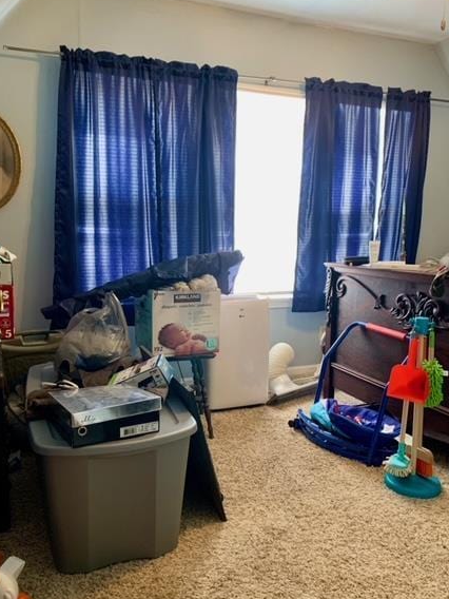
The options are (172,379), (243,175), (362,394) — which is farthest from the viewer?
(243,175)

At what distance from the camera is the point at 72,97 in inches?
107

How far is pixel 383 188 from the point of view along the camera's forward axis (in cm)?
357

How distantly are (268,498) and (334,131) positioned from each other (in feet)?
8.00

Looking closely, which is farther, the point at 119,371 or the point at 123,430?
the point at 119,371

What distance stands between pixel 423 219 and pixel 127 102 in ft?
7.87

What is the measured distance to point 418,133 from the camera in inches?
142

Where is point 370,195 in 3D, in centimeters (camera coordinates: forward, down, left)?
(354, -74, -104)

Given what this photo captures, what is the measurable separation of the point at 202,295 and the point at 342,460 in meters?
1.04

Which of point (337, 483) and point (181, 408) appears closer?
point (181, 408)

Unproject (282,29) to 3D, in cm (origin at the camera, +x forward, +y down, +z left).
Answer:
(327, -177, -38)

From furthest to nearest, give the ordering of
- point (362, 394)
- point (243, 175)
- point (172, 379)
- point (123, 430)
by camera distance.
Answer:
1. point (243, 175)
2. point (362, 394)
3. point (172, 379)
4. point (123, 430)

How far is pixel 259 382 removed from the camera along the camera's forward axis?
3.00 m

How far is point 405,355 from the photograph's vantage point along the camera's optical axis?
91.6 inches

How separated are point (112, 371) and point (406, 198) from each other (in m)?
2.62

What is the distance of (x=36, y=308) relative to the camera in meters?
2.94

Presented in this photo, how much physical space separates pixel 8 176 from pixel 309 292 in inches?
79.7

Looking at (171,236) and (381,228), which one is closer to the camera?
(171,236)

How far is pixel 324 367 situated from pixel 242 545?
1.21 m

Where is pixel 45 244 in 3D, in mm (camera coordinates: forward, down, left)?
(2904, -322, 1040)

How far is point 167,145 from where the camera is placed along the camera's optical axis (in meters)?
2.96

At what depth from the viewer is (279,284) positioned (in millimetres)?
3614

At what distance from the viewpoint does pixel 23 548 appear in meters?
1.68
